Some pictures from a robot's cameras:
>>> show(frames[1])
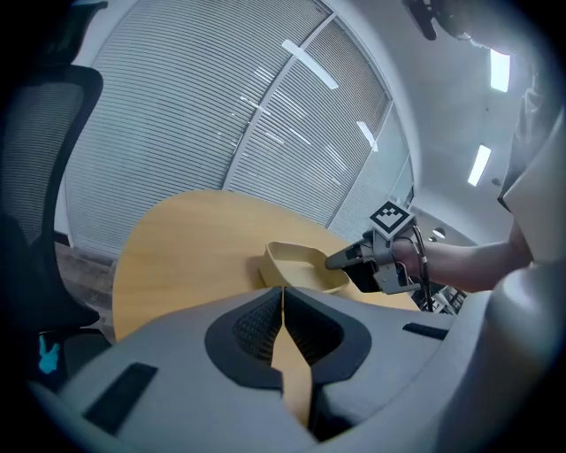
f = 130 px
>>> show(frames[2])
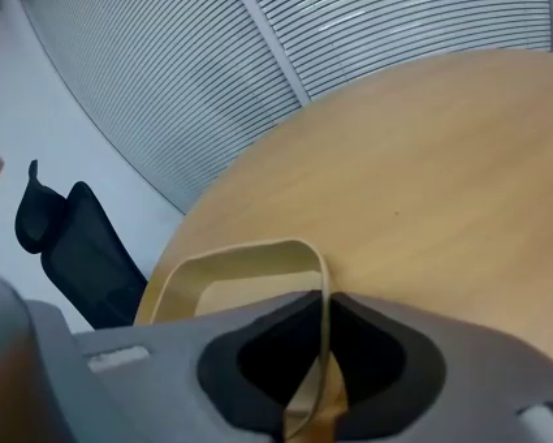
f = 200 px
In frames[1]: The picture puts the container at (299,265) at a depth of 32.6 cm.
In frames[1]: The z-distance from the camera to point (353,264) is 26.7 cm.
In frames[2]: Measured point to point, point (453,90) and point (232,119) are 84.0 cm apart.
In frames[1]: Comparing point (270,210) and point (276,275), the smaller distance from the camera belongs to point (276,275).
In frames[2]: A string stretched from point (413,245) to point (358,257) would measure 5.2 cm.
